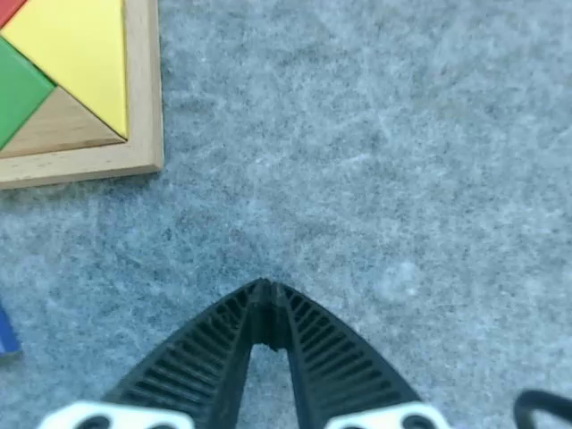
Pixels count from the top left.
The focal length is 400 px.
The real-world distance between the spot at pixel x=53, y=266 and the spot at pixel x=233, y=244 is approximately sixty-seven millimetres.
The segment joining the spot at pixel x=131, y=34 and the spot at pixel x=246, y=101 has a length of forty-eight millimetres.
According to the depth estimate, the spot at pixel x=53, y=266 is one hundred forty-seven millimetres from the camera.
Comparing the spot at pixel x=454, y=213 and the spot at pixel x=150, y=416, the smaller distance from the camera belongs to the spot at pixel x=150, y=416.
